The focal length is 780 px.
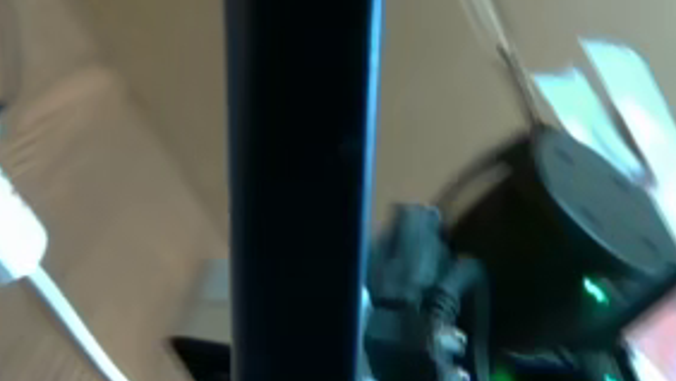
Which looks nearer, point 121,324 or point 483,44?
point 121,324

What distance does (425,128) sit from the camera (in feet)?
3.184

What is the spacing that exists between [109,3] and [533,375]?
766mm

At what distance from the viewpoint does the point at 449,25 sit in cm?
91.0

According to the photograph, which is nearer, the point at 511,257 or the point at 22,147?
the point at 511,257

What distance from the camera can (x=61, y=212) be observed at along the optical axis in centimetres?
72.9

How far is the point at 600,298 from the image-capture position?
0.251m

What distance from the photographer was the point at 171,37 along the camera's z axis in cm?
92.6

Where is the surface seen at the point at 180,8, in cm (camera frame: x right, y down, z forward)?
(-18.7, -21.6, 91.1)

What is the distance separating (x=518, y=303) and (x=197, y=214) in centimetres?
78.9

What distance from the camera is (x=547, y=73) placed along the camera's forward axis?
93.2 cm

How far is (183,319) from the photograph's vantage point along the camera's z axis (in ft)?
2.838

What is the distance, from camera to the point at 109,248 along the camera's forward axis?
78.1cm

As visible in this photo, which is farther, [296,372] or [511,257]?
[511,257]

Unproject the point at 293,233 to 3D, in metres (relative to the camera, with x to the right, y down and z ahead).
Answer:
(-0.003, 0.003, 0.056)

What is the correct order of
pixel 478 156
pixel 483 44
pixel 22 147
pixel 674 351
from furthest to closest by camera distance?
1. pixel 674 351
2. pixel 478 156
3. pixel 483 44
4. pixel 22 147

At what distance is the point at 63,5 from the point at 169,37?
0.126m

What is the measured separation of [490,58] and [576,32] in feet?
0.335

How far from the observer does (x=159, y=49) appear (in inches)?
36.80

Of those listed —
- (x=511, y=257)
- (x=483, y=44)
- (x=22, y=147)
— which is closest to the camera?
(x=511, y=257)

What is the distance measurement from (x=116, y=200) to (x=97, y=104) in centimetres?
12.1

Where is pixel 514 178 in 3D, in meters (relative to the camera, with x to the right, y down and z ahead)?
(0.054, -0.004, 0.245)

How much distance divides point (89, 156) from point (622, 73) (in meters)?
0.618
